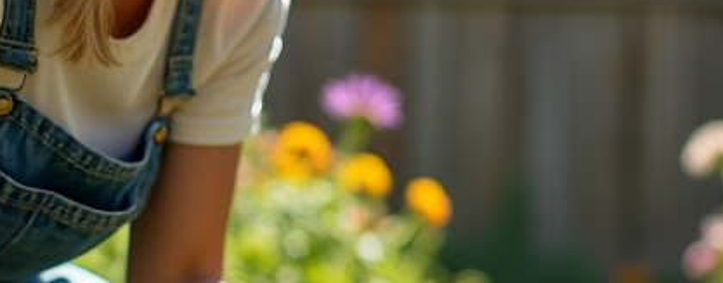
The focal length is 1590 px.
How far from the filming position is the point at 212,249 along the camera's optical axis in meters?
2.12

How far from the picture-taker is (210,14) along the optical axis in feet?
6.87

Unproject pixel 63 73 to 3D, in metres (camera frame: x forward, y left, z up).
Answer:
(1.92, 0.36, 0.08)

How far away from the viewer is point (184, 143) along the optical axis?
6.92 feet

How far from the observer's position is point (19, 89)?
186 centimetres

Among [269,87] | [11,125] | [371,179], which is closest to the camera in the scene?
[11,125]

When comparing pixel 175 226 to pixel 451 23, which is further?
pixel 451 23

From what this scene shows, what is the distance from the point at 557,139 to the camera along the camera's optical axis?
6.26 metres

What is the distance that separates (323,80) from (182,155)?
398 cm

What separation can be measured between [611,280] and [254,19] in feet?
13.8

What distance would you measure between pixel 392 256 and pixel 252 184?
1.28ft

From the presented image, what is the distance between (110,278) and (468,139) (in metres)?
3.29

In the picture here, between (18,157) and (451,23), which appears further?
(451,23)

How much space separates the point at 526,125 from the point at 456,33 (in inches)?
18.0

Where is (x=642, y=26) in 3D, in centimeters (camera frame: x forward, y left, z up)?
(626, -109, 45)

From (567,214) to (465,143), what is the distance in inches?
19.2

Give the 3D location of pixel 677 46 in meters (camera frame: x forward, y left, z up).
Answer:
(6.24, -1.22, 0.37)

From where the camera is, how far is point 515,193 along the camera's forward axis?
6.12 m

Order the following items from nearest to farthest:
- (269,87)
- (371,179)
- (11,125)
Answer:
(11,125), (371,179), (269,87)

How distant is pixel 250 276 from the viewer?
3447mm

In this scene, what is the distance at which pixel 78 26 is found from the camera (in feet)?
5.98

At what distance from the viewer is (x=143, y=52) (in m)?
2.00
